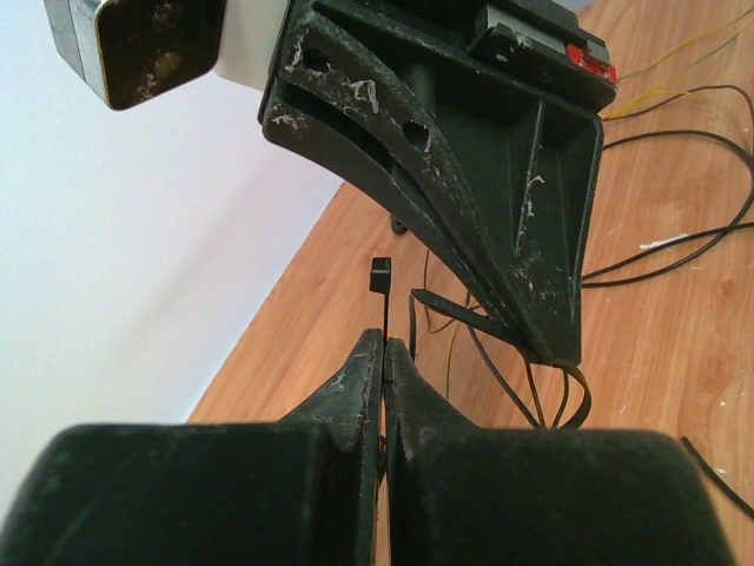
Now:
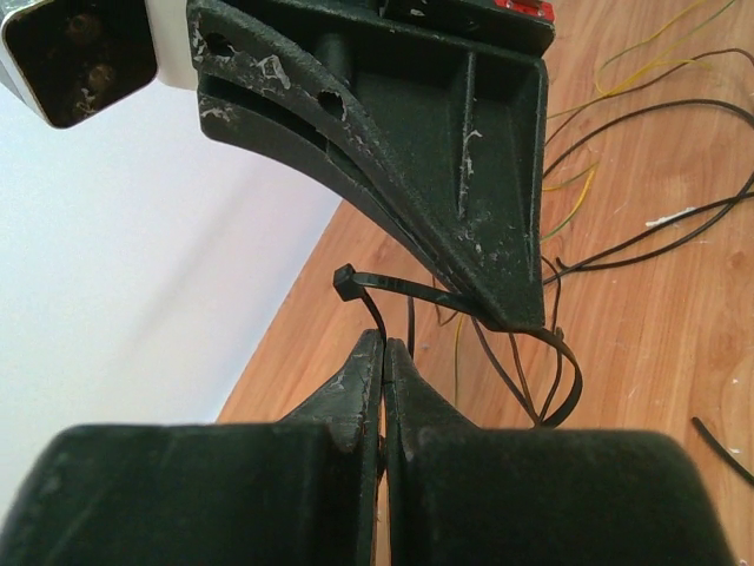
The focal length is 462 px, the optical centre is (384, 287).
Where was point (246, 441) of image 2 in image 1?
on the gripper
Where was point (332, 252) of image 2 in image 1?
[321, 251]
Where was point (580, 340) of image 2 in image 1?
hidden
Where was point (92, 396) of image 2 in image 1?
[63, 383]
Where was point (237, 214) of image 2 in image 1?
[225, 205]
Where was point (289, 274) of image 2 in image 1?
[274, 269]
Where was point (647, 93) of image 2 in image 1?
[644, 120]
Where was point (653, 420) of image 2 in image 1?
hidden
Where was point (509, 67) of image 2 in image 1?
moved
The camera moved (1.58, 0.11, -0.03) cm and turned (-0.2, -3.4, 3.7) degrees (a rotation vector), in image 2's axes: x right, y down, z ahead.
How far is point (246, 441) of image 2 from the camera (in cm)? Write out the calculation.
Same point in image 1: it moves with the camera, so can't triangulate
Estimated depth ≈ 3.3 cm
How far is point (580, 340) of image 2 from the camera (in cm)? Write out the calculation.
Same point in image 1: hidden, so can't triangulate
Estimated depth ≈ 25.1 cm
